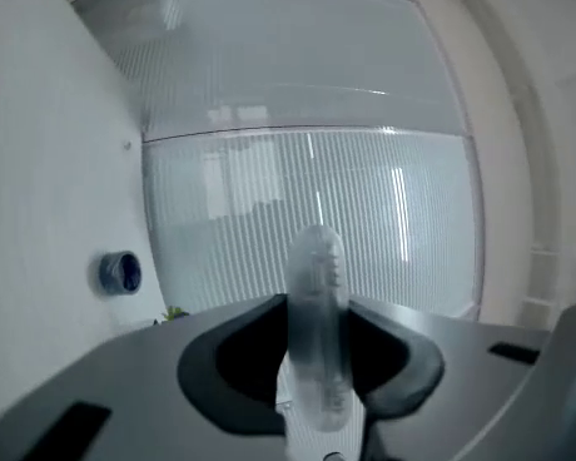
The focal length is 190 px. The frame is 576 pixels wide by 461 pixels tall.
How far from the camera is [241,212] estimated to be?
0.555 metres

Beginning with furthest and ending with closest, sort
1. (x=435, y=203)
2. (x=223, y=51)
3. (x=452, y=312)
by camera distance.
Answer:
1. (x=452, y=312)
2. (x=435, y=203)
3. (x=223, y=51)

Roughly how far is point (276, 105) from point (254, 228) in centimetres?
39.8

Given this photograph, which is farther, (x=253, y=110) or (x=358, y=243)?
(x=358, y=243)

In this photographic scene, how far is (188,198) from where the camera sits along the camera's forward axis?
20.49 inches

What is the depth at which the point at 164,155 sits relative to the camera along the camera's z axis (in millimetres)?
489

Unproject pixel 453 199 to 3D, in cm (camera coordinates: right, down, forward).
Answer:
(80.1, -12.8, 71.2)

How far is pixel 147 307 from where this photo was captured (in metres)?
0.463

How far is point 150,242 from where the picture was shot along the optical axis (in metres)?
0.518

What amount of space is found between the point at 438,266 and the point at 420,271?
13.4cm

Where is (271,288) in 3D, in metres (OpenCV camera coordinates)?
(-0.055, 0.186, 0.598)

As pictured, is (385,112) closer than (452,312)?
Yes

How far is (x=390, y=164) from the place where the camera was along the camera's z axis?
24.61 inches

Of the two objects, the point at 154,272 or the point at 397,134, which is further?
the point at 397,134

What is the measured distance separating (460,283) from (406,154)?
0.771 metres

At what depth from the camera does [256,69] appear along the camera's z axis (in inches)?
19.52

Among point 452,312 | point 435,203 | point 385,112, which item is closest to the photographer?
point 385,112

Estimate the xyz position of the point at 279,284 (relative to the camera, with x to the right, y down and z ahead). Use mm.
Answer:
(-27, 175, 603)

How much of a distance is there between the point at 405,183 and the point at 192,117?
2.607ft

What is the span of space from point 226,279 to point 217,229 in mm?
156

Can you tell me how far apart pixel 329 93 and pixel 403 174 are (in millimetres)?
423

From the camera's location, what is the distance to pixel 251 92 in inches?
19.90

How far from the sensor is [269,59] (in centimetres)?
49.7
